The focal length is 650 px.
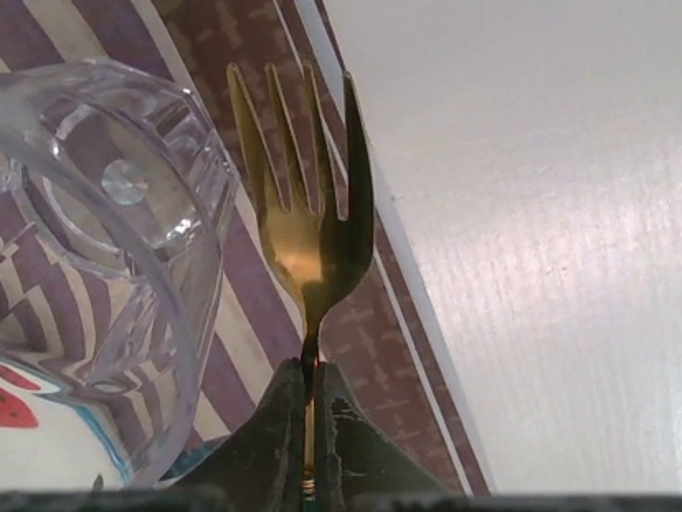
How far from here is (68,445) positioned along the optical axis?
8.71 inches

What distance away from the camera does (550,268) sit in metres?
0.194

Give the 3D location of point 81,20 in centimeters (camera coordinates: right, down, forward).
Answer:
(-6.6, -6.0, 16.4)

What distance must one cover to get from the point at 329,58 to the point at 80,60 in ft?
0.215

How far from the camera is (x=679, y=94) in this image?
0.560 feet

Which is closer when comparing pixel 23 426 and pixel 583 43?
pixel 583 43

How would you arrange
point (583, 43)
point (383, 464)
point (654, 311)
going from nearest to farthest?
point (383, 464) < point (583, 43) < point (654, 311)

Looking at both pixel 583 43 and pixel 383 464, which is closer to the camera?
pixel 383 464

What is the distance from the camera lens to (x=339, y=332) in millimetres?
205

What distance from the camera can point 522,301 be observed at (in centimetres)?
19.9

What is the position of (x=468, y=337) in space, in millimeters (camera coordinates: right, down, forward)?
(40, 26, 206)

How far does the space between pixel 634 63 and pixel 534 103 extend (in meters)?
0.026

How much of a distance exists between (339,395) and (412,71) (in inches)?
3.66

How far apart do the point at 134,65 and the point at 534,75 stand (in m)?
0.104

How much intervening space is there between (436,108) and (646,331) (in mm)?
98

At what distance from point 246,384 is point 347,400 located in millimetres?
107

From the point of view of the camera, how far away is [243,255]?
0.638ft

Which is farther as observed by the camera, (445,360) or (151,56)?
(445,360)

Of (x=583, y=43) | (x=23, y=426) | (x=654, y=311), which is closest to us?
(x=583, y=43)

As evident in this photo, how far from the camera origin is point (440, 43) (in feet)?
0.549

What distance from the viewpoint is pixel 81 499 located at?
33 millimetres

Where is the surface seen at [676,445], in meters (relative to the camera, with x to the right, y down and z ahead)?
(0.116, 0.066, 0.221)

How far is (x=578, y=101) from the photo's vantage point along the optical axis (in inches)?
6.78
